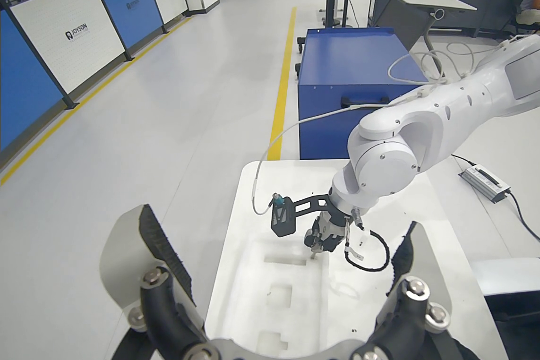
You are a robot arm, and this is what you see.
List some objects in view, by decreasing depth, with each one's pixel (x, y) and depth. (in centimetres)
silver power adapter: [493, 188], 133.6 cm
blue metal cabinet: [339, 67], 74.3 cm
white foam tray: [277, 304], 46.0 cm

